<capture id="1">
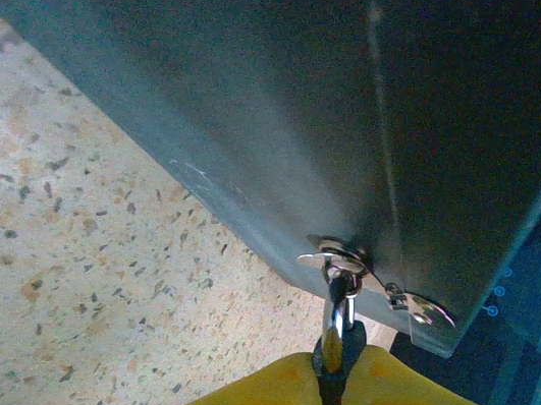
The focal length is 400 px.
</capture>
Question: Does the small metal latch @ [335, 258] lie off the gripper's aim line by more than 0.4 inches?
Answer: Yes

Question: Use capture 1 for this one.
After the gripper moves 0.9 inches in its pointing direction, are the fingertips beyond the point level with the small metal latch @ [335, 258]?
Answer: Yes

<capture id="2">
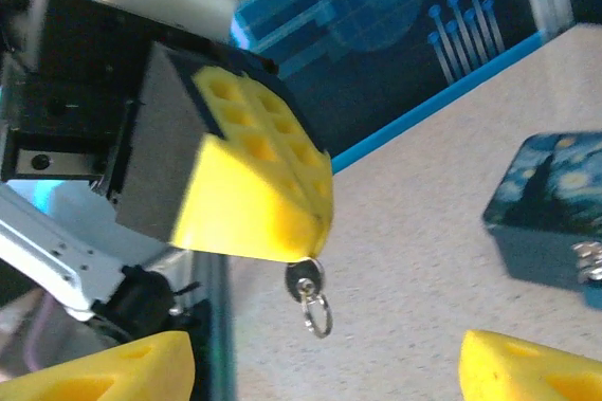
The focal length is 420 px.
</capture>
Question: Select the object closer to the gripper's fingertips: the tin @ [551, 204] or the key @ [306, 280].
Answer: The key

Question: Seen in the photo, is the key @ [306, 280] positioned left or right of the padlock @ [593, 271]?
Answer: Left

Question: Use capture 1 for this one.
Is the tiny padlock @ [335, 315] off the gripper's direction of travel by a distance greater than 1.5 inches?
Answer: No

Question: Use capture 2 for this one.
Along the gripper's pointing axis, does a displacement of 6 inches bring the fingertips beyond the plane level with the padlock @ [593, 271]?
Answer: No

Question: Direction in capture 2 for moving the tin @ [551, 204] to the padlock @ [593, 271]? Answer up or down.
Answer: Down

